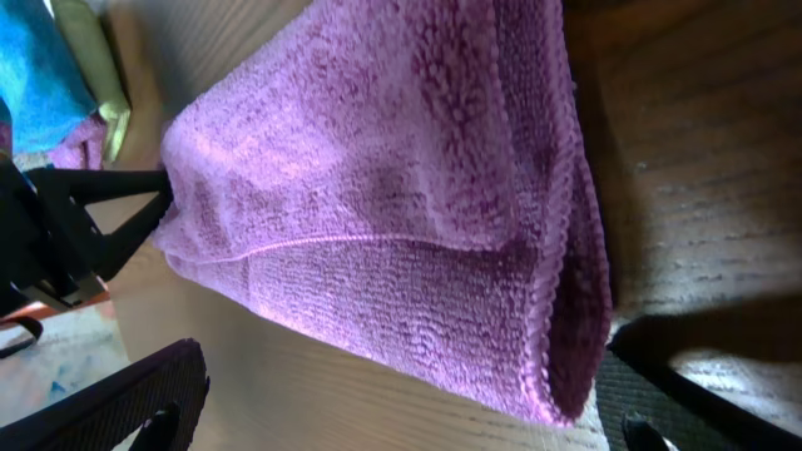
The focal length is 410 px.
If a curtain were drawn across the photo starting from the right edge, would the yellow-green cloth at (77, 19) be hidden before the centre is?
no
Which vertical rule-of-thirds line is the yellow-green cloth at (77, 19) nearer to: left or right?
left
